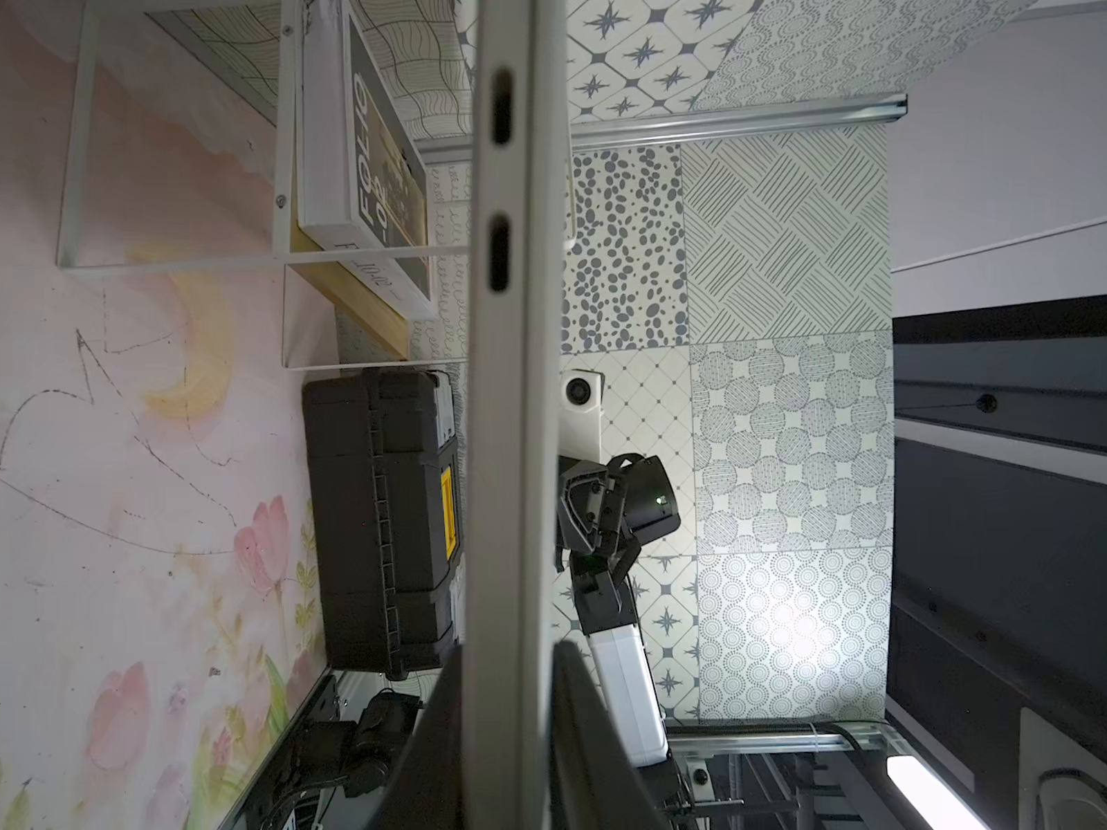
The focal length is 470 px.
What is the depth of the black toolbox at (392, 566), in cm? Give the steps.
Actual size ≈ 40.2 cm
Endpoints: (374, 370), (402, 675)
Size in the image = √((402 − 374)² + (675 − 370)²) = 306 px
Distance = focal length × actual size / size in the image = 470 × 40.2 / 306 = 61.7 cm
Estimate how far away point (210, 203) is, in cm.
48.5
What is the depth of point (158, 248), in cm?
41.4
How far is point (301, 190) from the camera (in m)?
0.34
